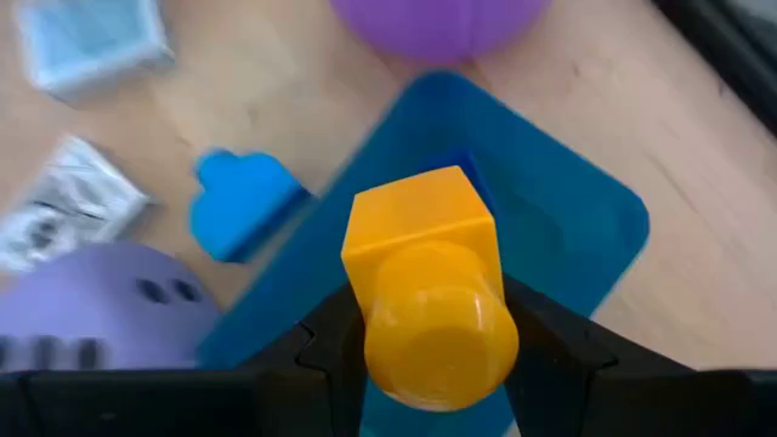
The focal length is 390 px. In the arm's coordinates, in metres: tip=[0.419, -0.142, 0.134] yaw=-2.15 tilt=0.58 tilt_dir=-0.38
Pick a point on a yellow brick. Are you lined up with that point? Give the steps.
Yellow brick: pixel (427, 298)
Where the gripper would land: (428, 287)
Offset right in the image ≈ 0.001 m
Offset up in the image ≈ -0.003 m
Image right, in the arm's axes = (cos(yaw), sin(yaw)) = (cos(-2.15), sin(-2.15)) = (-0.547, -0.837)
Image up, in the arm's axes = (-sin(yaw), cos(yaw)) = (0.837, -0.547)
Move = offset right · image right + offset up · image up = 0.001 · (-0.547, -0.837) + (-0.003) · (0.837, -0.547) = (-0.003, 0.001) m
Target = tip + move = (0.419, -0.142) + (-0.003, 0.001) = (0.416, -0.141) m
Distance to move = √((-0.003)² + 0.001²) = 0.003 m
Lined up (within 0.02 m)? 0.003 < 0.02, so yes
